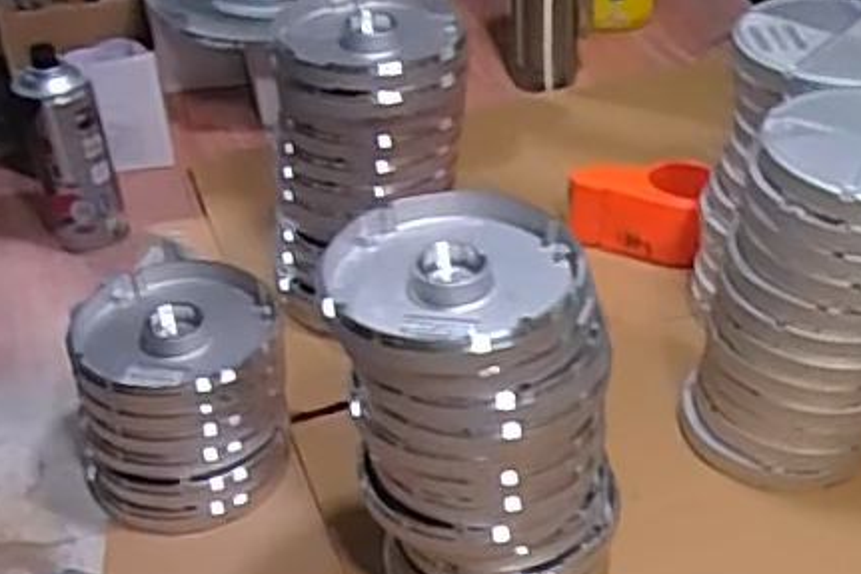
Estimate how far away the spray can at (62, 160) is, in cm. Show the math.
Endpoints: (39, 44), (95, 250)
True span ~ 18.3 cm
Apparent span = sqrt((95 - 39)**2 + (250 - 44)**2) = 213 px
Focal length ~ 1160 px
Depth = focal length * true span / apparent span = 1160 * 18.3 / 213 = 99.7 cm
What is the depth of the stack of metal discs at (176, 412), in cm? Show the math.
Endpoints: (176, 258), (176, 534)
True span ~ 19.2 cm
Apparent span = 534 - 258 = 276 px
Depth = focal length * true span / apparent span = 1160 * 19.2 / 276 = 80.7 cm
